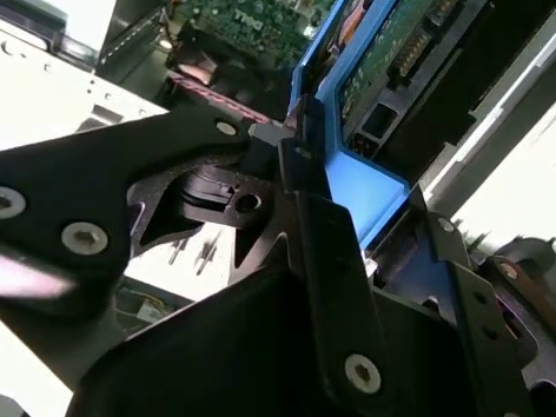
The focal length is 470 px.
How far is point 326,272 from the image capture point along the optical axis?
0.264ft

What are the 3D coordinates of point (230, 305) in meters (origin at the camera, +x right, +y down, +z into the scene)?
(-0.007, 0.015, 0.076)

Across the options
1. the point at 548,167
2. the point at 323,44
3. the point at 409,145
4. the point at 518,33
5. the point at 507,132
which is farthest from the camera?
the point at 548,167

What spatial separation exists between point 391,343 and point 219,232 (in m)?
0.50

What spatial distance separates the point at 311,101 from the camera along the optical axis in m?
0.15

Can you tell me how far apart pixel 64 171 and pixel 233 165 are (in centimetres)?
3.9

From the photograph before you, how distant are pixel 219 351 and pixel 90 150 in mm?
43

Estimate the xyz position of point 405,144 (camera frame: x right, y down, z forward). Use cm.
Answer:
(3.6, -1.8, 13.0)

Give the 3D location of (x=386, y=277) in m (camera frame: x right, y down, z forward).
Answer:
(0.031, 0.019, 0.130)

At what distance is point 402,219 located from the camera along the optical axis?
13.4cm

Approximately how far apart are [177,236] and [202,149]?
2.1cm

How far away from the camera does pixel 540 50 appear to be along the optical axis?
25.8 centimetres

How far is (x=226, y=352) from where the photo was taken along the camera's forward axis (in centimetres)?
6.9

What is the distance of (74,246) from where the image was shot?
6.9 cm

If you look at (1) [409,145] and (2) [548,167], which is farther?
(2) [548,167]

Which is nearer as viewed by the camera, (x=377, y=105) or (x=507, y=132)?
(x=377, y=105)

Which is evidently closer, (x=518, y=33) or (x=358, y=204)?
(x=518, y=33)

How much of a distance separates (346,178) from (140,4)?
270mm

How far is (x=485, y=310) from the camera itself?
0.09 metres

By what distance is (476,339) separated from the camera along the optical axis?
0.08m

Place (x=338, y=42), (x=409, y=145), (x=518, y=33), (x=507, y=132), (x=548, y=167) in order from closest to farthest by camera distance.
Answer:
(x=518, y=33) < (x=409, y=145) < (x=338, y=42) < (x=507, y=132) < (x=548, y=167)

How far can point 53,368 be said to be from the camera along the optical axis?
0.215 ft

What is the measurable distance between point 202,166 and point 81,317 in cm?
4.2
